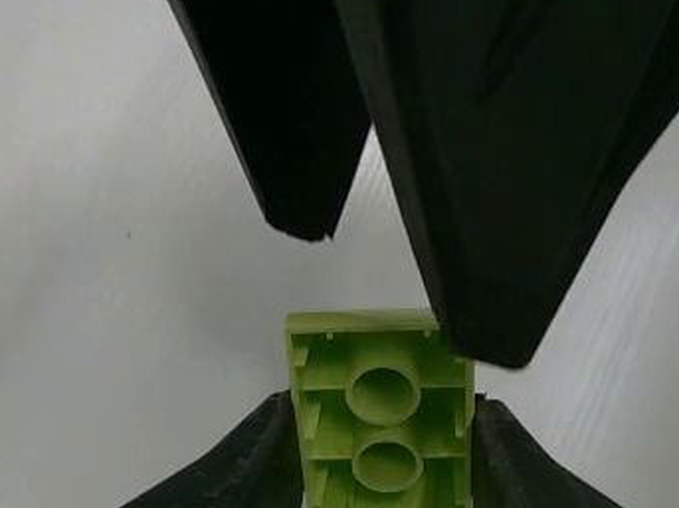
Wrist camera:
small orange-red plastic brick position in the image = Not visible.
